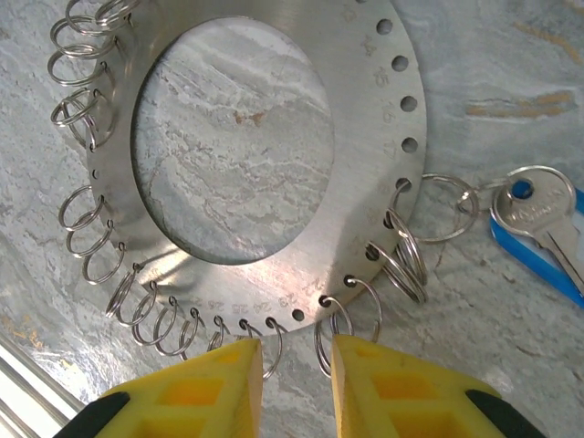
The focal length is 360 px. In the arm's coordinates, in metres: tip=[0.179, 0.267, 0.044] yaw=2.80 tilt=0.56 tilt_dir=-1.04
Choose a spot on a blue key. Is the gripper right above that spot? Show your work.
Blue key: at (535, 212)
Going straight down, the gripper lands at: (333, 317)
Gap right in the image ≈ 0.055 m
Gap up in the image ≈ 0.036 m
Image right, in the arm's axes = (cos(yaw), sin(yaw)) = (cos(2.80), sin(2.80)) = (-0.942, 0.335)
Image up, in the arm's axes = (-sin(yaw), cos(yaw)) = (-0.335, -0.942)
Move = gap right · image right + gap up · image up = 0.055 · (-0.942, 0.335) + 0.036 · (-0.335, -0.942) = (-0.064, -0.015) m
New position = tip + move = (0.179, 0.267) + (-0.064, -0.015) = (0.115, 0.252) m
Length of the move = √((-0.064)² + (-0.015)²) = 0.066 m
Lined up (within 0.02 m)? 0.066 ≥ 0.02, so no
